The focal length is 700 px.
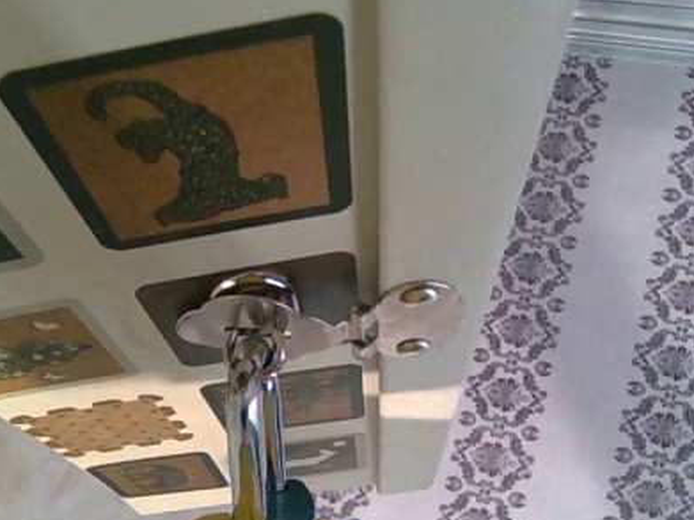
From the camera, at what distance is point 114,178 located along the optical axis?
64 millimetres

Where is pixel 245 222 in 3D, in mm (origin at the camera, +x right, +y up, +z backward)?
(-10, 4, -71)

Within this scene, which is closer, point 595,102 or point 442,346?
point 442,346

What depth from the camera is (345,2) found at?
0.05 m

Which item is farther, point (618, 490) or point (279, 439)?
point (618, 490)

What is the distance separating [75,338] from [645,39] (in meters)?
0.72

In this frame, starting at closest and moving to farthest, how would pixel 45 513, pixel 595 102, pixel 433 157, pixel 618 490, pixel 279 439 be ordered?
1. pixel 433 157
2. pixel 279 439
3. pixel 45 513
4. pixel 618 490
5. pixel 595 102

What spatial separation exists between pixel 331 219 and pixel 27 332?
0.149ft

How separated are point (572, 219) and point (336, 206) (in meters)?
0.65

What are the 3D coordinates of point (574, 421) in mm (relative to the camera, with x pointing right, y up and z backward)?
(200, -144, -634)

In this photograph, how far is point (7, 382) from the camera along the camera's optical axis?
0.329ft

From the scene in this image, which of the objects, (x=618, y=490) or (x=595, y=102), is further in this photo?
(x=595, y=102)

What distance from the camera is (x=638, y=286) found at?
2.157ft

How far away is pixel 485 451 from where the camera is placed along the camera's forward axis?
0.64 metres

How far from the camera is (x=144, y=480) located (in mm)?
143

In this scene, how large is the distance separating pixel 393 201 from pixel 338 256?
1.1 centimetres

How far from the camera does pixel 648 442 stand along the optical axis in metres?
0.62

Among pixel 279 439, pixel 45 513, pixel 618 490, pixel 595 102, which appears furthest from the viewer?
pixel 595 102

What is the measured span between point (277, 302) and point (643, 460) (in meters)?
0.62

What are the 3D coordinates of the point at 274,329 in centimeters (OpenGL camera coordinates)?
(-0.9, -0.9, -8.6)

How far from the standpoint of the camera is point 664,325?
0.65 meters

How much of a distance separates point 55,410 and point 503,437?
1.888 feet

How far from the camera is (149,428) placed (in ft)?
0.39
